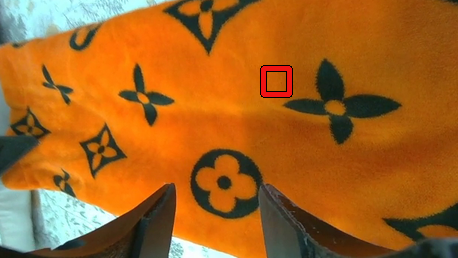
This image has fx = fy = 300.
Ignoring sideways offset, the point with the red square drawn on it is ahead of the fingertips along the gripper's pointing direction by 68 millimetres.
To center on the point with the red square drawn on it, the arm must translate right.
